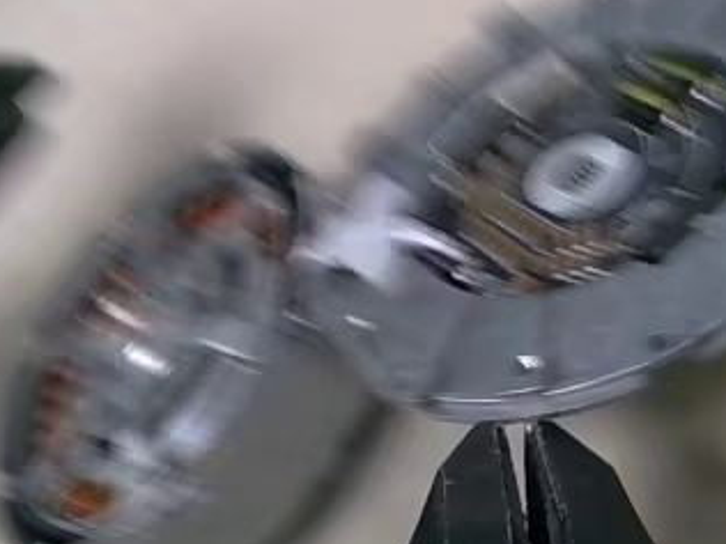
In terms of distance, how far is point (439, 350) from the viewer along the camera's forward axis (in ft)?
0.37

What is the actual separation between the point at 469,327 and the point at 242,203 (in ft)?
0.26

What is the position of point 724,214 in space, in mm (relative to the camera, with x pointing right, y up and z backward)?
(42, 7, -102)

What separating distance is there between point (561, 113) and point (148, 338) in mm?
90

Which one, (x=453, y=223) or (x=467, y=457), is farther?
(x=453, y=223)

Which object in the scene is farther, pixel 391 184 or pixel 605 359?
pixel 391 184

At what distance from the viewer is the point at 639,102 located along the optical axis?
0.12 m

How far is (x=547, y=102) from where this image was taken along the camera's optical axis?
0.13 metres

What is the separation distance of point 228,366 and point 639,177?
0.232 feet

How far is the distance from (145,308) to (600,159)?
9.9cm

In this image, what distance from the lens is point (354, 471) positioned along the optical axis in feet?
0.50

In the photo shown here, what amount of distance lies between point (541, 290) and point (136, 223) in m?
0.11

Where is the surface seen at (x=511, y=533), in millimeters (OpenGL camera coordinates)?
(13, -22, -75)

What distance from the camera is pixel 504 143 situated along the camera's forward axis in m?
0.13

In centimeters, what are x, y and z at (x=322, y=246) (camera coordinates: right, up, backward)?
(-0.6, 0.4, -14.7)

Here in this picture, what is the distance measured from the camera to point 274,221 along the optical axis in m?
0.17

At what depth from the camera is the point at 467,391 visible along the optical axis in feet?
0.34

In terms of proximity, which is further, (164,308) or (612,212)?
(164,308)

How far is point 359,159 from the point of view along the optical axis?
0.14m

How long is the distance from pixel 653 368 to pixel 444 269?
0.04 m

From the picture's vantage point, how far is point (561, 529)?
0.07 metres
